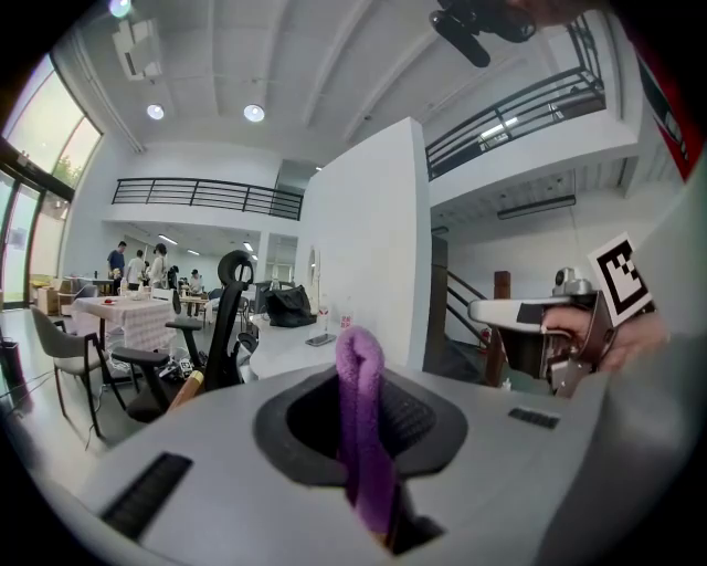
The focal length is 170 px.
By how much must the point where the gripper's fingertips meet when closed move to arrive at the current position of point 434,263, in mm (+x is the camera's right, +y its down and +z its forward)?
(352, -139, 600)

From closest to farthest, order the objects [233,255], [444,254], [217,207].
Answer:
[233,255] < [444,254] < [217,207]

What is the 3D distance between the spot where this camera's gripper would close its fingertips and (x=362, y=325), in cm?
89.0

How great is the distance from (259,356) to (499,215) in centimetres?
316.5

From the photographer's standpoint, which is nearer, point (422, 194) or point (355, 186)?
point (422, 194)

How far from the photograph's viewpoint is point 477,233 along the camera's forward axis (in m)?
2.720

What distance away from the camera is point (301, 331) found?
90.0 cm

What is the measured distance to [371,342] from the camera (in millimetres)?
90

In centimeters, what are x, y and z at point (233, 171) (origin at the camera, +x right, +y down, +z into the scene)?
(-329.7, -301.4, 343.7)

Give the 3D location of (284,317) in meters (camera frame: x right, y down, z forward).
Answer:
(-0.422, 0.211, 0.942)

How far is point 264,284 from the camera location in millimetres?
2465

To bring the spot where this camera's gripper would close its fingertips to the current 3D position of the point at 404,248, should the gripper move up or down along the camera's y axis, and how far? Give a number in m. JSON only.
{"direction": "up", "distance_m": 0.207}

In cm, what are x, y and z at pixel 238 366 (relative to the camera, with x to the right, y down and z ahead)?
(-60.4, 43.4, 70.4)

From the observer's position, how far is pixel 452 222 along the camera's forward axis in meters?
3.130

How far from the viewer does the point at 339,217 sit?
1515 millimetres

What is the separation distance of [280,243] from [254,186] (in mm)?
1775

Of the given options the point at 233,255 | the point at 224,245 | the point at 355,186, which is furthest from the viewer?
the point at 224,245

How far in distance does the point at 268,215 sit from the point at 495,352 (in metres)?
5.252

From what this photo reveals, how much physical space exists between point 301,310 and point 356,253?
1.744 ft

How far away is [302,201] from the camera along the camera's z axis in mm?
4483

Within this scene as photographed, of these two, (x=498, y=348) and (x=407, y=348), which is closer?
(x=407, y=348)

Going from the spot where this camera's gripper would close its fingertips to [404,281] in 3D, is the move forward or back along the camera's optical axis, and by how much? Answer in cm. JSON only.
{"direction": "forward", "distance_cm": 59.3}

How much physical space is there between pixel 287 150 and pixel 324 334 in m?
5.623

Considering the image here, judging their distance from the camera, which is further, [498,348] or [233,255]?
[498,348]

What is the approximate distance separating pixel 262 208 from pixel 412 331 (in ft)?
15.740

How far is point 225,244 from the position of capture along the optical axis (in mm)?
4161

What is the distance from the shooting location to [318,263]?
191.2 cm
